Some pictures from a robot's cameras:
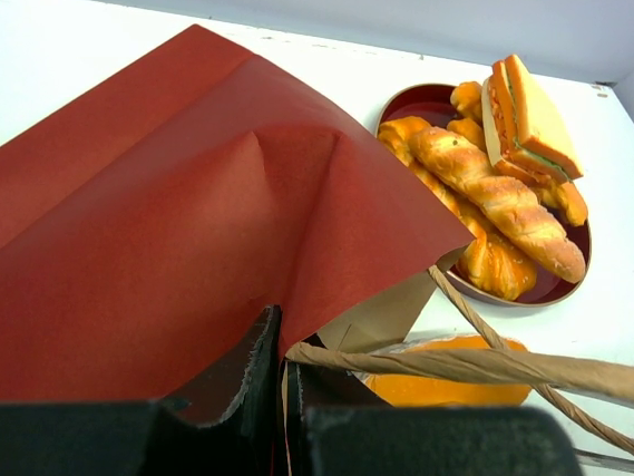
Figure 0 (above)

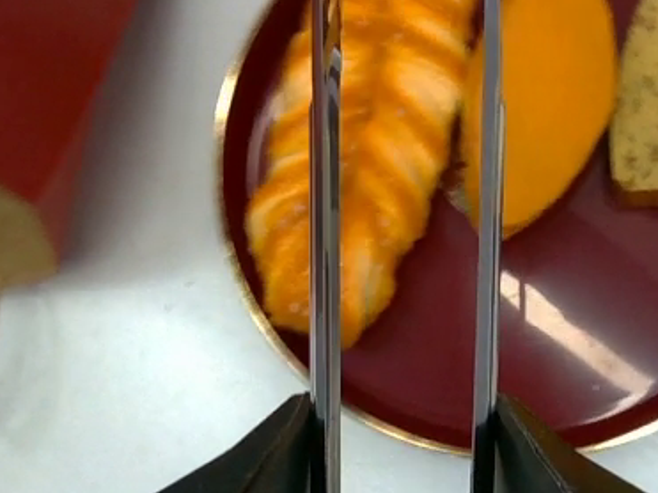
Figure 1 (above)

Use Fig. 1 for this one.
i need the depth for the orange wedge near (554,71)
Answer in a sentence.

Its depth is about 12.0 inches.

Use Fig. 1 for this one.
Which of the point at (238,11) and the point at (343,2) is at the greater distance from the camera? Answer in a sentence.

The point at (238,11) sits farther back.

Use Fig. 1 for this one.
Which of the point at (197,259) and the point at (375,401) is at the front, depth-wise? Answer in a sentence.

The closer one is the point at (375,401).

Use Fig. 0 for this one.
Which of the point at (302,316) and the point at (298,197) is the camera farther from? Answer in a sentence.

I'd go with the point at (298,197).

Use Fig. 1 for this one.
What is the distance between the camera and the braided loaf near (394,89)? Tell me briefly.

Roughly 13.3 inches.

